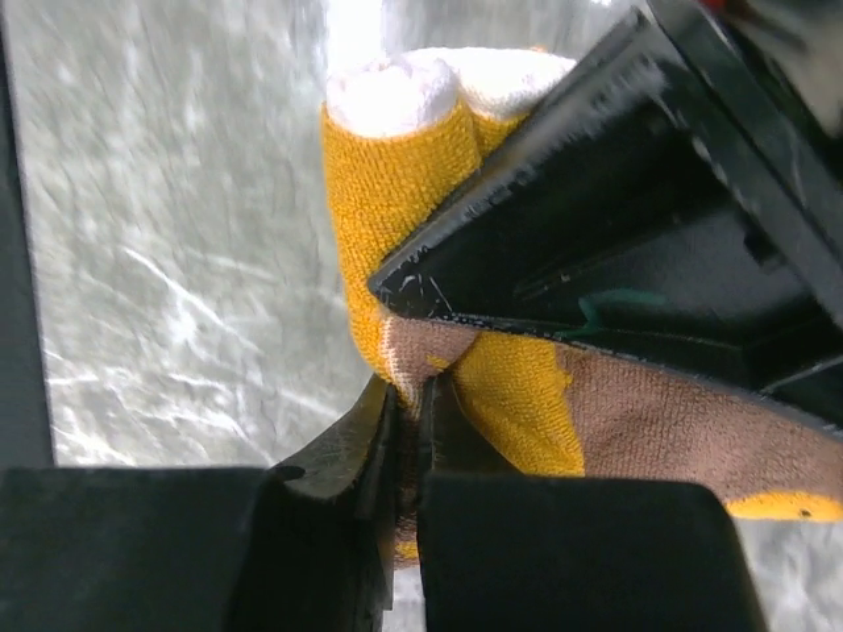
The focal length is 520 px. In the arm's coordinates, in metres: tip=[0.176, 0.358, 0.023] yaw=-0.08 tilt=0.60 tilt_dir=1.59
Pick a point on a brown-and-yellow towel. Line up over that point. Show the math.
Brown-and-yellow towel: at (414, 119)
Going straight down, the gripper lands at: (417, 361)
Error right in the image ≈ 0.005 m
Error up in the image ≈ 0.068 m
Image right, in the arm's axes = (cos(yaw), sin(yaw)) = (cos(-0.08), sin(-0.08)) = (0.997, -0.080)
Image up, in the arm's axes = (-sin(yaw), cos(yaw)) = (0.080, 0.997)
Move = error right * image right + error up * image up = 0.005 * (0.997, -0.080) + 0.068 * (0.080, 0.997) = (0.010, 0.067) m
New position = tip + move = (0.176, 0.358) + (0.010, 0.067) = (0.186, 0.425) m
Length of the move = sqrt(0.010^2 + 0.067^2) = 0.068 m
Lined up before the move (within 0.02 m)? 0.068 >= 0.02, so no
